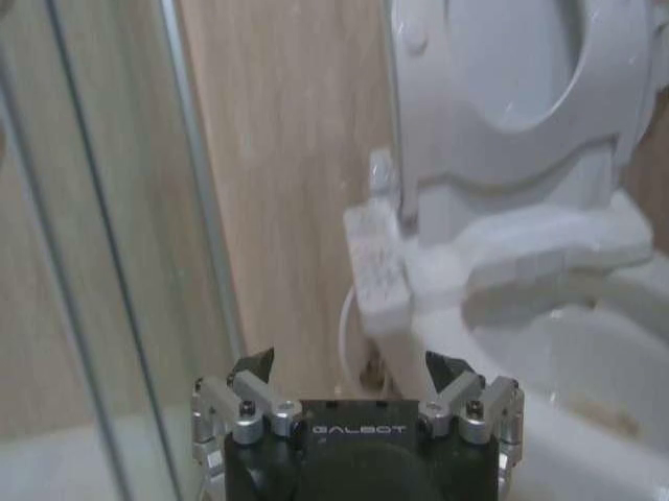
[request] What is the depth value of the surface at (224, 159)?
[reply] 745 mm or so.
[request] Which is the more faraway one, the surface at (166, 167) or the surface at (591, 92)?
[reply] I'd go with the surface at (166, 167).
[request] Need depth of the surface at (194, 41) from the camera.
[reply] The surface at (194, 41) sits about 707 mm away.
